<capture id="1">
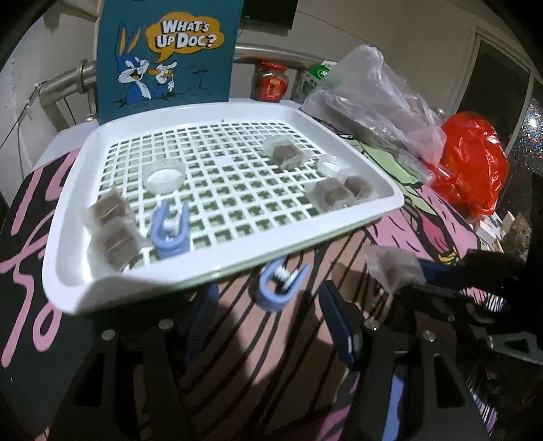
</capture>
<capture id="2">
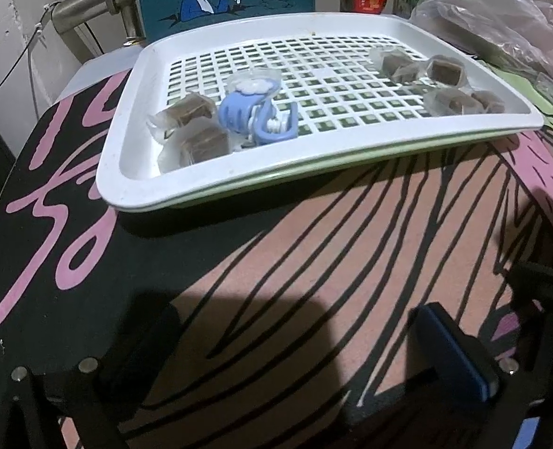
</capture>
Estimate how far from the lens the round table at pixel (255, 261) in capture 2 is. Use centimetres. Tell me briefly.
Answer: About 13 cm from the camera.
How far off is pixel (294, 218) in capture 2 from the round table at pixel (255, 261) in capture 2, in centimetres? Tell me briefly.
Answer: Best guess: 3 cm.
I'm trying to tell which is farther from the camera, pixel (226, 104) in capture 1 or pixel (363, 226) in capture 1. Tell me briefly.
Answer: Pixel (226, 104) in capture 1 is farther.
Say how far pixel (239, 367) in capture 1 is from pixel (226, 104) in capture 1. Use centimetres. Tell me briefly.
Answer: Approximately 31 cm.
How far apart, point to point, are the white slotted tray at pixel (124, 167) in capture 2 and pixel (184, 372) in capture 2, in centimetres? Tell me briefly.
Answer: The distance is about 10 cm.
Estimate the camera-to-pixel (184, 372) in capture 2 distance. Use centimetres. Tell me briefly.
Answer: Around 10 cm.
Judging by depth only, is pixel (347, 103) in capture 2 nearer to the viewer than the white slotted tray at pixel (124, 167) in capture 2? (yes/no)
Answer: no
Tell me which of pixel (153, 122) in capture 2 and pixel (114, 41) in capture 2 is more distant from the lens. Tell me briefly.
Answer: The farther one is pixel (114, 41) in capture 2.
